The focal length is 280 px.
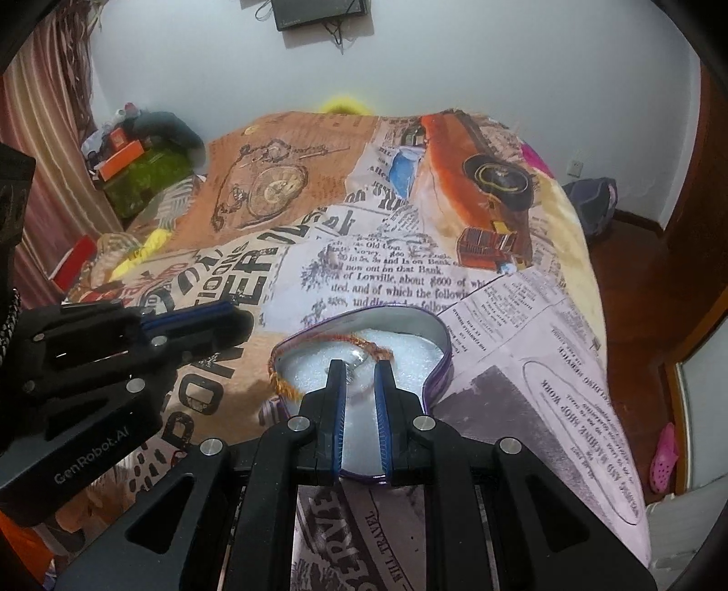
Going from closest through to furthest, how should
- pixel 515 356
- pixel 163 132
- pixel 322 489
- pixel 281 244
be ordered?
pixel 322 489, pixel 515 356, pixel 281 244, pixel 163 132

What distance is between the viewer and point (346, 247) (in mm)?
238

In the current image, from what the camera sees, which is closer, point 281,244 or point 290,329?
point 290,329

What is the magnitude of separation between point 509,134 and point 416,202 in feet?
1.150

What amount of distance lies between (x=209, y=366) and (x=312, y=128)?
0.586m

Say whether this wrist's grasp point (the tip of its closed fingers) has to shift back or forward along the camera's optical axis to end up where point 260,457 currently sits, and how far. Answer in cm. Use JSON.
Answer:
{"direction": "back", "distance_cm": 6.7}

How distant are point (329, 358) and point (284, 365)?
0.026 m

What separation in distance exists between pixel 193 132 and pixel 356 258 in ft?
5.483

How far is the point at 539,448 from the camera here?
10.9 cm

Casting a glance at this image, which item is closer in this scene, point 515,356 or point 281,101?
point 515,356

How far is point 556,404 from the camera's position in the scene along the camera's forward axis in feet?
0.402

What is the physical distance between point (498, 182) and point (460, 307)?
1.258 feet

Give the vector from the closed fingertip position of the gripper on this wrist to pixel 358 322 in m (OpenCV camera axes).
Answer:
(0.002, -0.024, 0.038)

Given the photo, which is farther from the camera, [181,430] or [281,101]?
[281,101]

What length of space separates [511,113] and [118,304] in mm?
1460

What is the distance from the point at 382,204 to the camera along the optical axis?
0.352 m

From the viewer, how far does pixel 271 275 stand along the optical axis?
229 millimetres

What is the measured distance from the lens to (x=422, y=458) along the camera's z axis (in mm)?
67

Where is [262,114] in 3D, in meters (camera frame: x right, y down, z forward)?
(-0.473, -0.966, 1.171)

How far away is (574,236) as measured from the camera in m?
0.374

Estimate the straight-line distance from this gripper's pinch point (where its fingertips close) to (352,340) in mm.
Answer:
36

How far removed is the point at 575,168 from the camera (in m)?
1.007

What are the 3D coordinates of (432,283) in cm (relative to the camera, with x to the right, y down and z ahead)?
(5.8, -1.3, 20.4)

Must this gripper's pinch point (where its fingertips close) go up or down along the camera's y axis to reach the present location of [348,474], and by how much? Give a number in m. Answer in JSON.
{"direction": "down", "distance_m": 0.040}

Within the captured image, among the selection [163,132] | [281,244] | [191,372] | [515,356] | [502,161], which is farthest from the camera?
[163,132]

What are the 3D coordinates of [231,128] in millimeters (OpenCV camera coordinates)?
(-680, -959, 1239)

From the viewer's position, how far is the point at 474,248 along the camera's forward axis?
237 millimetres
